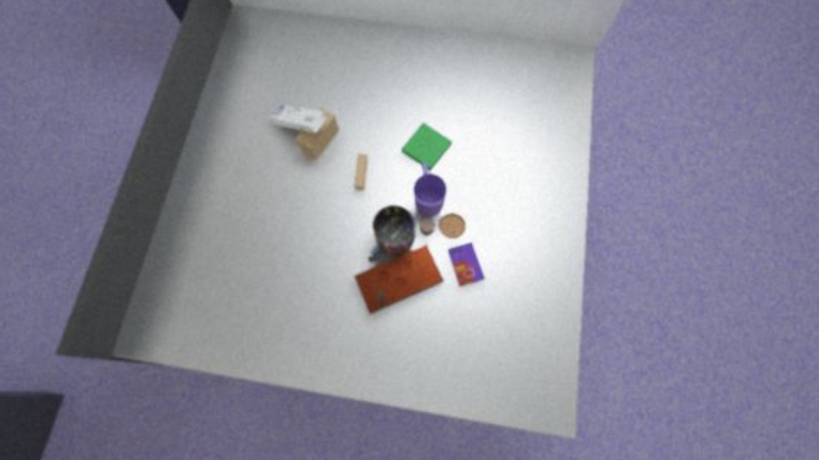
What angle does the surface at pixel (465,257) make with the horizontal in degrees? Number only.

0

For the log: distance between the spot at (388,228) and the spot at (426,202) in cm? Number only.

10

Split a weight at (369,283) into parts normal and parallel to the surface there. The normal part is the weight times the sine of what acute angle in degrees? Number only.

89

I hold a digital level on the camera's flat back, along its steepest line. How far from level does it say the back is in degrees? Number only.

18

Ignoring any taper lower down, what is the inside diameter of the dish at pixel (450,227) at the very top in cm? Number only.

6

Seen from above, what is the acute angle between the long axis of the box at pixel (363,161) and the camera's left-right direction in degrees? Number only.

86

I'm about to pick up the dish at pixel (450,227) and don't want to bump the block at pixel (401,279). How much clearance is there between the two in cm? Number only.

4

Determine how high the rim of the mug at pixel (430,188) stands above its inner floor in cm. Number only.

8

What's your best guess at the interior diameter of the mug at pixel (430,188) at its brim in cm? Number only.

7

